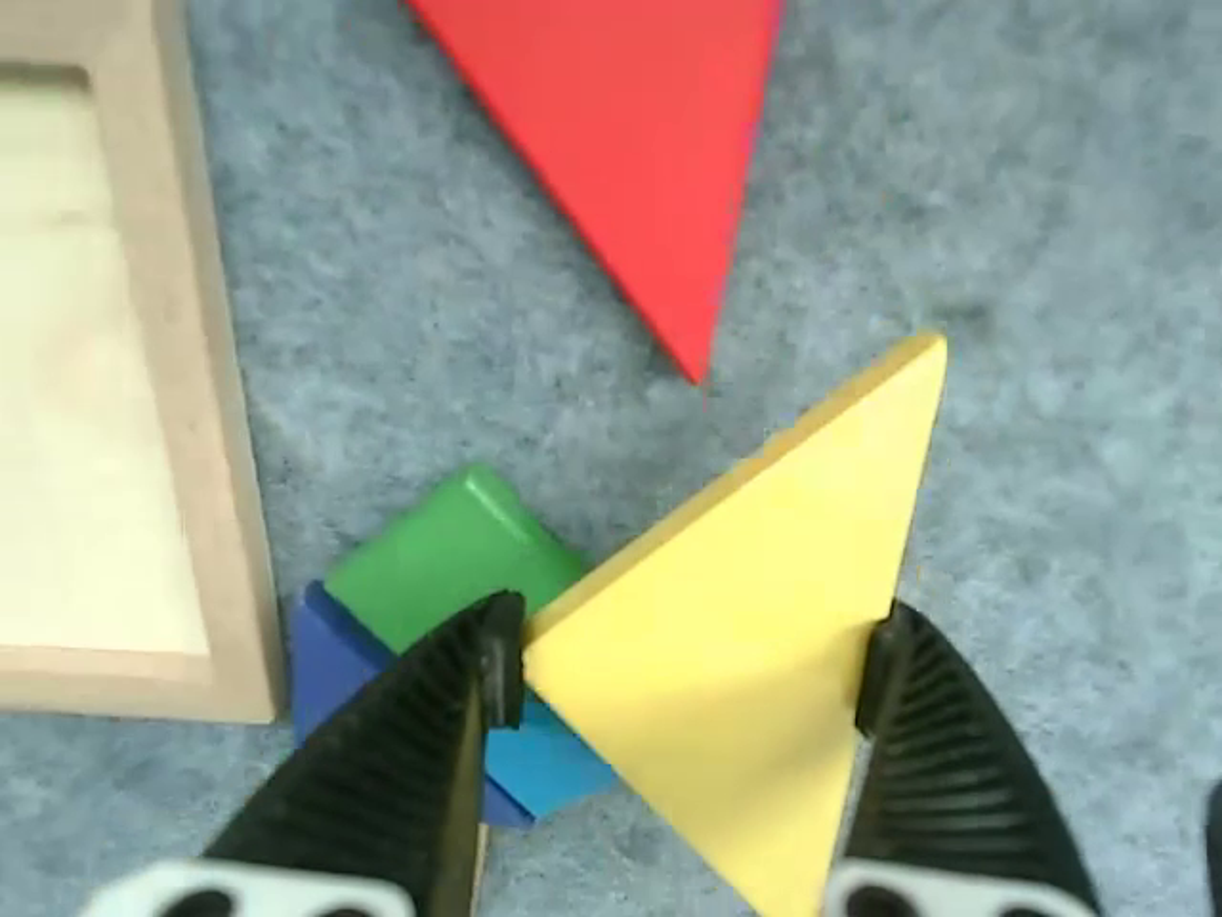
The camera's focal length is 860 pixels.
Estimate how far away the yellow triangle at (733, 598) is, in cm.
12.2
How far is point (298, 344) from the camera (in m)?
0.135
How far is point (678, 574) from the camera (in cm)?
11.5
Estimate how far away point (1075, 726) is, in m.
0.161
